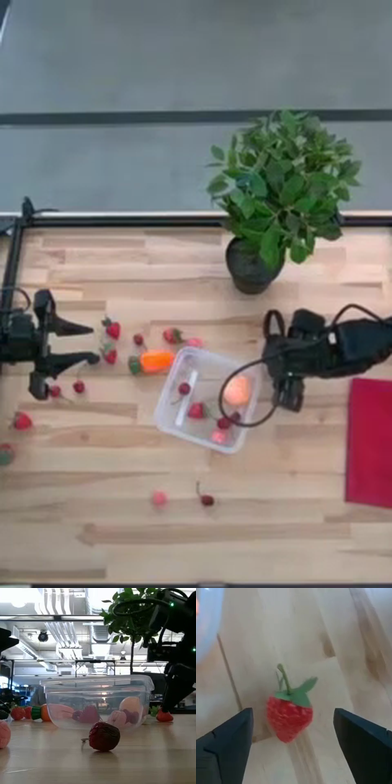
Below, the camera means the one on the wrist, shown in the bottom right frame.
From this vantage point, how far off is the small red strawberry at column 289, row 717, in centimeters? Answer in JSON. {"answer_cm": 10.7}
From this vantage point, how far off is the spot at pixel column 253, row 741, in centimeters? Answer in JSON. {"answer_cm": 12.6}
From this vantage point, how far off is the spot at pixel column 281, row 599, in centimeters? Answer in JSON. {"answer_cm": 14.5}
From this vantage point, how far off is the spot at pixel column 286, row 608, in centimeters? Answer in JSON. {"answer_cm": 14.5}
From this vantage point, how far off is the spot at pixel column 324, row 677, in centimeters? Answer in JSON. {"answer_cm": 14.6}
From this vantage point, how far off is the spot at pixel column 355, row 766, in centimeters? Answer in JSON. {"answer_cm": 8.7}
